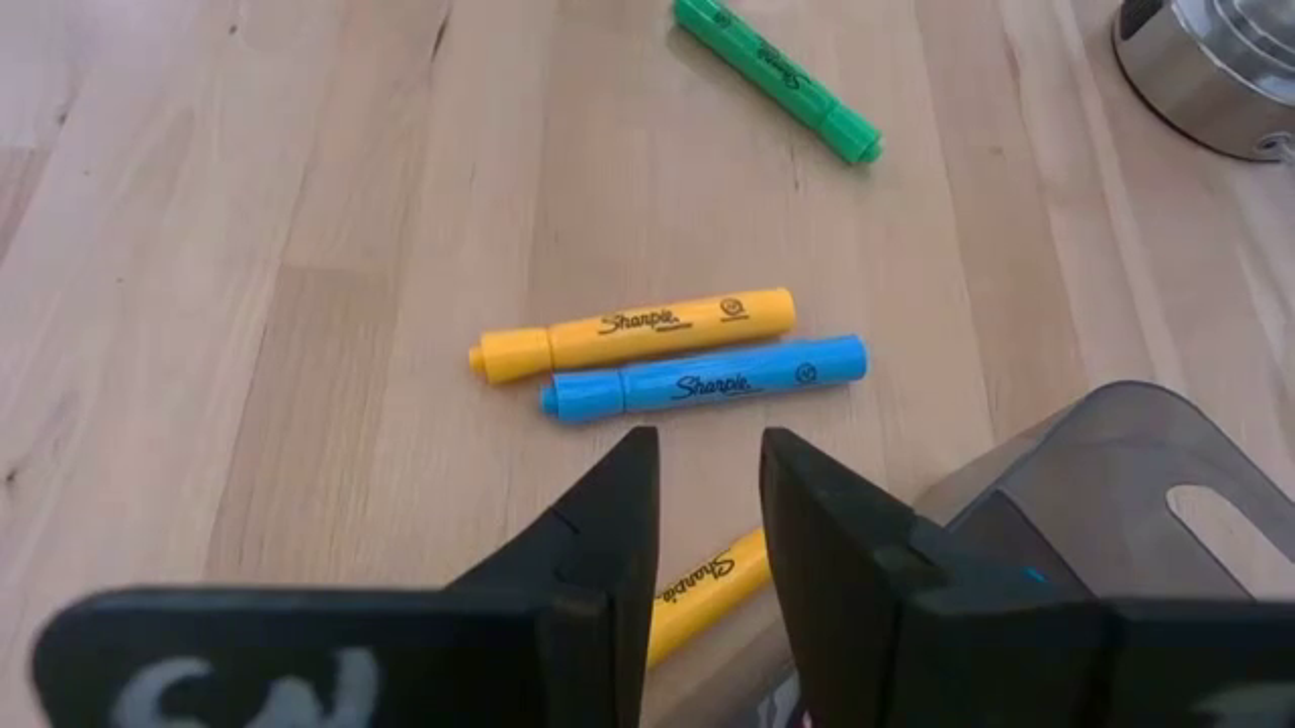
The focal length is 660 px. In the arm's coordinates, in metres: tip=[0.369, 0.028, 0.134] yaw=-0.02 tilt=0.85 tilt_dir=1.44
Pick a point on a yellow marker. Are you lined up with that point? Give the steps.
Yellow marker: pixel (695, 324)
Where the gripper would land if it went straight down: (624, 597)
Offset right in the picture ≈ 0.021 m
Offset up in the picture ≈ 0.091 m
Picture right, in the arm's axes = (cos(yaw), sin(yaw)) = (cos(-0.02), sin(-0.02)) = (1.000, -0.020)
Picture up, in the arm's axes = (-sin(yaw), cos(yaw)) = (0.020, 1.000)
Move = offset right × picture right + offset up × picture up = 0.021 × (1.000, -0.020) + 0.091 × (0.020, 1.000) = (0.023, 0.091) m
Target = tip + move = (0.369, 0.028) + (0.023, 0.091) = (0.392, 0.119) m
Length of the move = √(0.023² + 0.091²) = 0.094 m
Lined up (within 0.02 m)? 0.094 ≥ 0.02, so no
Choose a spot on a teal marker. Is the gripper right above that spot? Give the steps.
Teal marker: pixel (765, 57)
Where the gripper would land if it went straight down: (624, 597)
Offset right in the picture ≈ 0.054 m
Offset up in the picture ≈ 0.226 m
Picture right, in the arm's axes = (cos(yaw), sin(yaw)) = (cos(-0.02), sin(-0.02)) = (1.000, -0.020)
Picture up, in the arm's axes = (-sin(yaw), cos(yaw)) = (0.020, 1.000)
Move = offset right × picture right + offset up × picture up = 0.054 × (1.000, -0.020) + 0.226 × (0.020, 1.000) = (0.059, 0.225) m
Target = tip + move = (0.369, 0.028) + (0.059, 0.225) = (0.428, 0.253) m
Length of the move = √(0.059² + 0.225²) = 0.233 m
Lined up (within 0.02 m)? 0.233 ≥ 0.02, so no
